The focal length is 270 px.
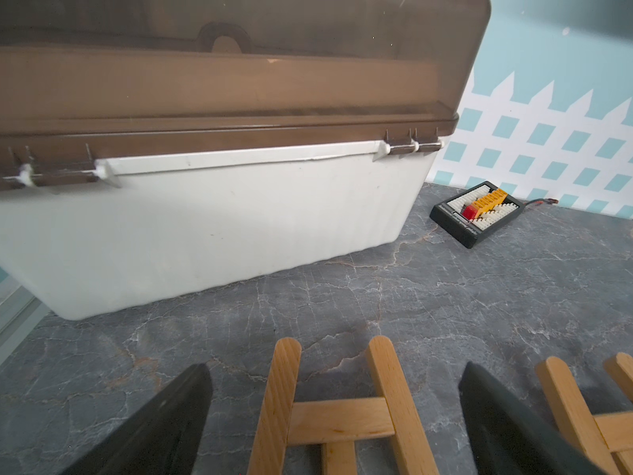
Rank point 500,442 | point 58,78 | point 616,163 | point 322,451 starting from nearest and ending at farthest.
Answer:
point 500,442
point 58,78
point 322,451
point 616,163

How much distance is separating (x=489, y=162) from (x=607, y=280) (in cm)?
21.5

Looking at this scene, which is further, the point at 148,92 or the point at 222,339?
the point at 222,339

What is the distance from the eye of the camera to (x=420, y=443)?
0.15m

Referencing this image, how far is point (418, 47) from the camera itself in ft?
0.53

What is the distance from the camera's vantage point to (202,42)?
13.0 centimetres

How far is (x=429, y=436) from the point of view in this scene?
0.18m

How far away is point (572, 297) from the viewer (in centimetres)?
28.3

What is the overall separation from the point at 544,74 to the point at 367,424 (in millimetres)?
461

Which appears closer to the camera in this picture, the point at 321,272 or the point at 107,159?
the point at 107,159

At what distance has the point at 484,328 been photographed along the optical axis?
0.24 meters

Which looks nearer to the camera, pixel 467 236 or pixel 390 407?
pixel 390 407

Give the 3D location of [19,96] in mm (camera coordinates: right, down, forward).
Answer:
(-126, -56, 120)

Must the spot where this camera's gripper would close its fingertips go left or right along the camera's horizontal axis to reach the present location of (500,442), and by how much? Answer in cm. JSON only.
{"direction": "right", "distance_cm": 4.6}

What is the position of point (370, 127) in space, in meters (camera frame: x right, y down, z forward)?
(0.037, -0.070, 0.176)

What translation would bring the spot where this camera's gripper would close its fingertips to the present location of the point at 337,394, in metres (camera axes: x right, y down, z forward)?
(0.010, 0.060, 0.101)

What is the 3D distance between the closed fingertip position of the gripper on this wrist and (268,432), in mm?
83

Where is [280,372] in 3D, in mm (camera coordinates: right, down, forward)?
(-22, 80, 172)

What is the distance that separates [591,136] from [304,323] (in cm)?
51.1

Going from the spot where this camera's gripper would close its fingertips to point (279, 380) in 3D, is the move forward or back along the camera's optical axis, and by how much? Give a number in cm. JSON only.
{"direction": "forward", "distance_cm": 7.3}

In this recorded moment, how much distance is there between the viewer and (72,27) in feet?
0.37

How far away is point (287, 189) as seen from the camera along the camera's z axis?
186 millimetres

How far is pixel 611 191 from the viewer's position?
43.1cm

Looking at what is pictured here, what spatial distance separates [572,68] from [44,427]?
623 mm

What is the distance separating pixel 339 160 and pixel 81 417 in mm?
223

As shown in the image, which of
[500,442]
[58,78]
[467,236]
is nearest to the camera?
[500,442]

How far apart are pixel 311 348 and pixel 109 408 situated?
0.440 feet
